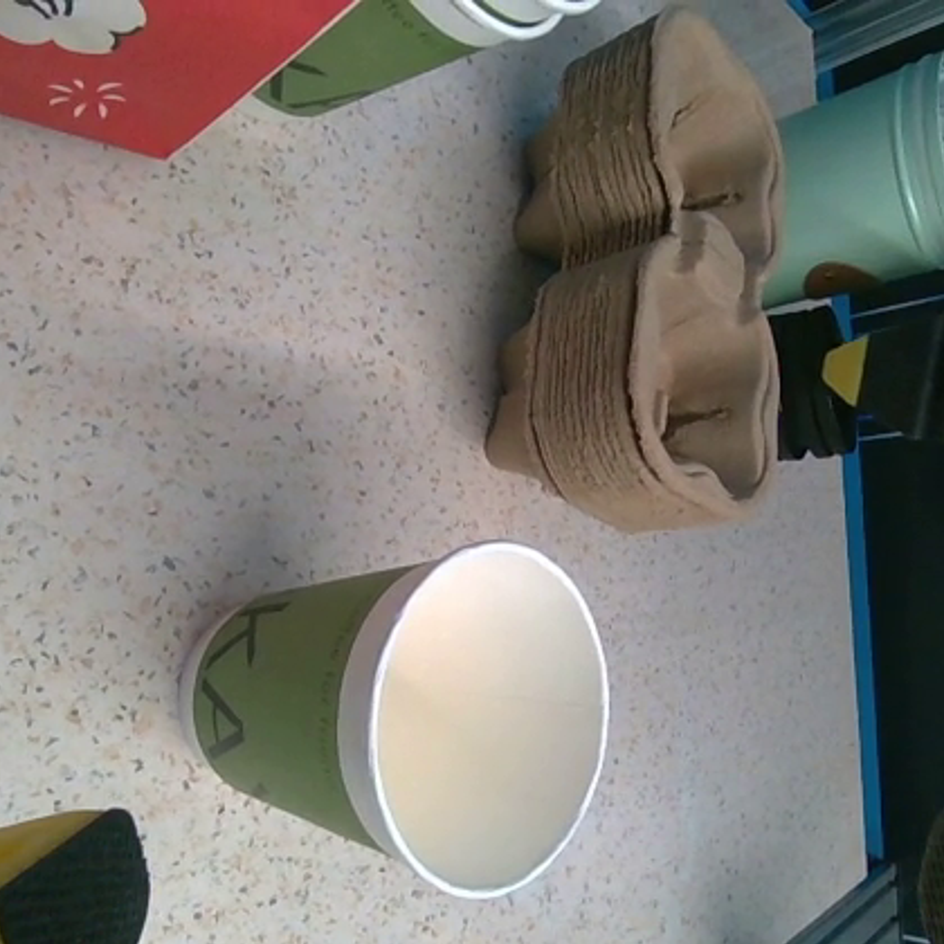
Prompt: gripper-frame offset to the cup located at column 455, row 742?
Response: left 2.4 centimetres, down 10.6 centimetres, forward 14.4 centimetres

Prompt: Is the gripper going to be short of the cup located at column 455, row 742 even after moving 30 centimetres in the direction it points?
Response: no

